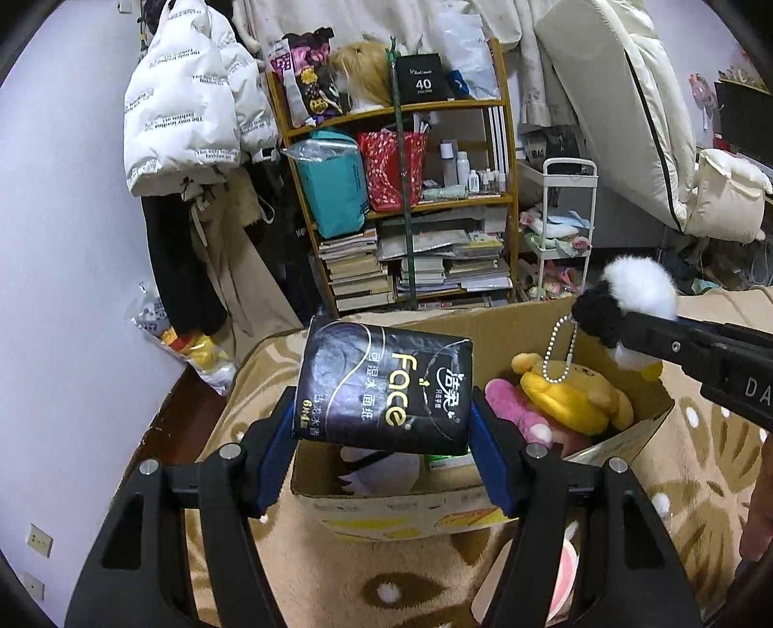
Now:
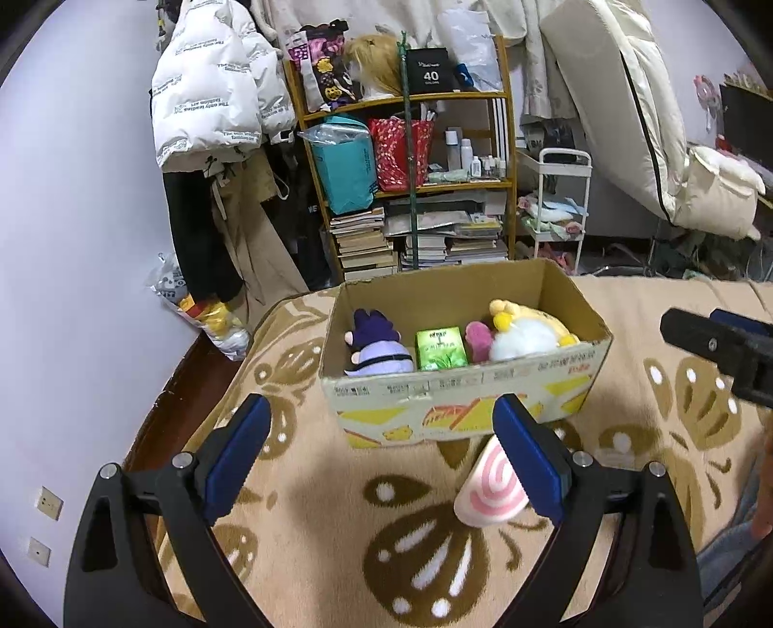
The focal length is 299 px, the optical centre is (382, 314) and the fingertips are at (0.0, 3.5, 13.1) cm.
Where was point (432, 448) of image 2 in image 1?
[445, 543]
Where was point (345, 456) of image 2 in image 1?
[338, 549]
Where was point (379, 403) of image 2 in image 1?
[376, 516]
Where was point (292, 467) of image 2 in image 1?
[277, 554]
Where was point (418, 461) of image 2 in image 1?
[428, 558]
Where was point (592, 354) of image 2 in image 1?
[650, 429]
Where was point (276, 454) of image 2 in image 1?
[258, 537]
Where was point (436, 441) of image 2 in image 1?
[450, 534]
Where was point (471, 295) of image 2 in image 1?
[488, 344]
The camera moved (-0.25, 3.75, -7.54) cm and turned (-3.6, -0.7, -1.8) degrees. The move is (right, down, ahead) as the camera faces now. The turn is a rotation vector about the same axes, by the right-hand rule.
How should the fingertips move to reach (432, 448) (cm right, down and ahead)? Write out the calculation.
Same point in image 1: (445, 543)
Lens distortion: too large to triangulate
Estimated depth: about 26.5 cm
Right of the camera: about 4.8 cm
Down from the camera: about 12.9 cm
From the fingertips = (right, down, depth) - fingertips = (4.8, 12.9, 26.5) - (0.0, 3.5, 13.1) = (4.8, 9.4, 13.4) cm
Between the fingers? no
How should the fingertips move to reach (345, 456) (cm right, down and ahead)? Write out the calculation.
Same point in image 1: (338, 549)
Lens distortion: too large to triangulate
Estimated depth: about 27.8 cm
Right of the camera: about -3.8 cm
Down from the camera: about 14.4 cm
From the fingertips = (right, down, depth) - fingertips = (-3.8, 14.4, 27.8) - (0.0, 3.5, 13.1) = (-3.8, 10.9, 14.7) cm
Between the fingers? no
